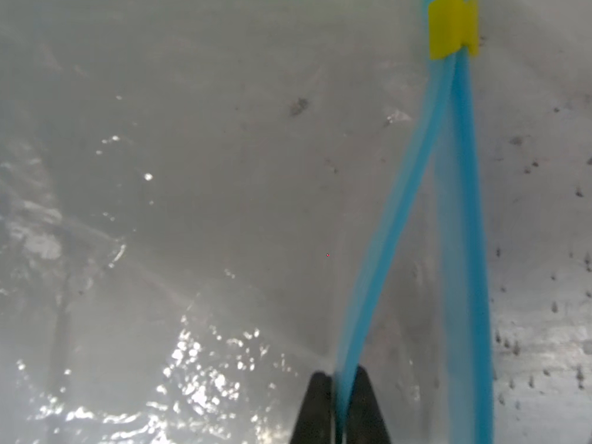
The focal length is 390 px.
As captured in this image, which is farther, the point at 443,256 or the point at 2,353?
the point at 2,353

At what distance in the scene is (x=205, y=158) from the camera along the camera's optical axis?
12.1cm

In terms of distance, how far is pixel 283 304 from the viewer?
0.405ft

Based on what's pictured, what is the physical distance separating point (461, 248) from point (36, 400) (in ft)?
0.48

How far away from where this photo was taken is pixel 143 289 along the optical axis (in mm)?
134

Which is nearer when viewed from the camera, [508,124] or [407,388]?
[508,124]

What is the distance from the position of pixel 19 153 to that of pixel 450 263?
14.1cm

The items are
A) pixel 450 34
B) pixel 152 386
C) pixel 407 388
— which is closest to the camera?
pixel 450 34

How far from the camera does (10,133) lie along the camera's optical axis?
0.451 ft

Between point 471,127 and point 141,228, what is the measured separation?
10.3cm

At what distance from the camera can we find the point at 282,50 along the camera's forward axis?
110mm

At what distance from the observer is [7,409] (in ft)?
0.51

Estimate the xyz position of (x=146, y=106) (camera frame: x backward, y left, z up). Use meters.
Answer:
(-0.123, 0.046, 0.034)

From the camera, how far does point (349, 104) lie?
0.354ft

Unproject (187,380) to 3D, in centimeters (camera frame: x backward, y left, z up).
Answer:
(-13.6, 3.3, -4.5)

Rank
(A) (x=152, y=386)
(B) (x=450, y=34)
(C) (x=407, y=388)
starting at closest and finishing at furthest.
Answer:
(B) (x=450, y=34) → (C) (x=407, y=388) → (A) (x=152, y=386)

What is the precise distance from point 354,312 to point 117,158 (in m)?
0.09

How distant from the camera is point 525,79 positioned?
0.312 ft

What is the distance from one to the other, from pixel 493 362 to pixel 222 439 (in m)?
0.09

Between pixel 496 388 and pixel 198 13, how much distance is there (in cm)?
13.2

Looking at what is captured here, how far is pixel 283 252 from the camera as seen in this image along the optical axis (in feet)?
0.40

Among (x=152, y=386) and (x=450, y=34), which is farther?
(x=152, y=386)

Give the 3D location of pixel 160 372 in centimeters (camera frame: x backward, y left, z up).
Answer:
(-13.8, 4.2, -4.3)
